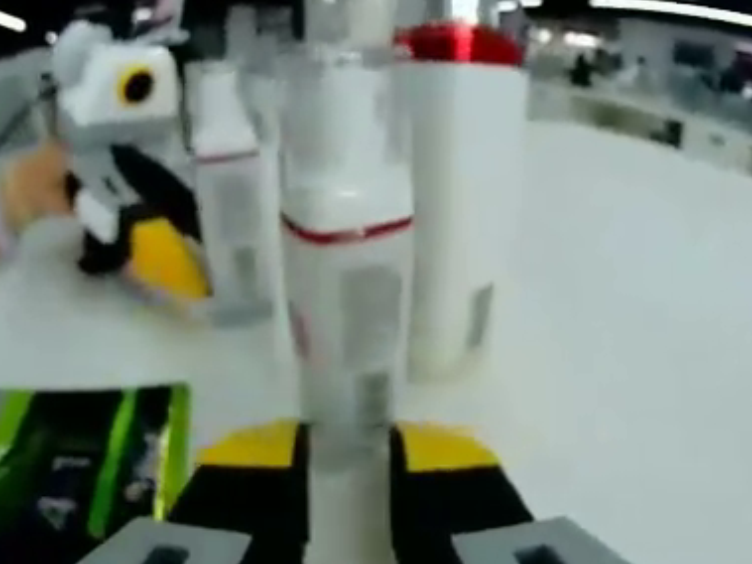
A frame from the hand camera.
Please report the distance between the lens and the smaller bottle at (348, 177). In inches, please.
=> 3.4 inches
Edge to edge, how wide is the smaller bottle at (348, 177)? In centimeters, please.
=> 3.0 centimeters
